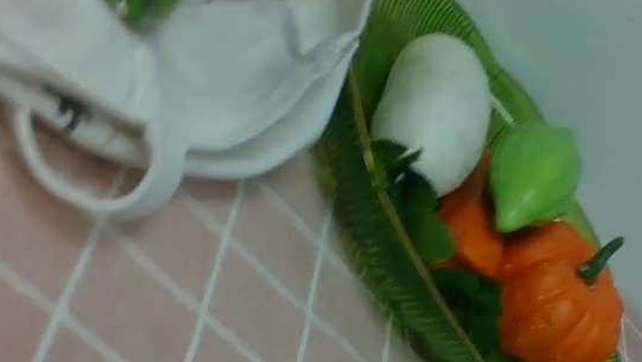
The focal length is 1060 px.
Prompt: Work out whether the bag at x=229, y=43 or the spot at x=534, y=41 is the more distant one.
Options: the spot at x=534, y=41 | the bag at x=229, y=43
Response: the spot at x=534, y=41

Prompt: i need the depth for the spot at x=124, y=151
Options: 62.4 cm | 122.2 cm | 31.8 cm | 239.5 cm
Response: 31.8 cm

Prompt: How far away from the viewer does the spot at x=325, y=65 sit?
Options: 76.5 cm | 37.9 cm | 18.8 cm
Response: 37.9 cm

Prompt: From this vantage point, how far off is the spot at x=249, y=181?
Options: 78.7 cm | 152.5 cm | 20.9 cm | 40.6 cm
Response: 40.6 cm

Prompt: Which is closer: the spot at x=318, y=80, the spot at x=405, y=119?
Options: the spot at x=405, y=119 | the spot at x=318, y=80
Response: the spot at x=318, y=80

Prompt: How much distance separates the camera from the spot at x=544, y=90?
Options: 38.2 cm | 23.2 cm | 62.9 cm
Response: 62.9 cm

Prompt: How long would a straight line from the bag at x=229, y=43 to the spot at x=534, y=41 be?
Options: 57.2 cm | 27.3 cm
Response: 27.3 cm

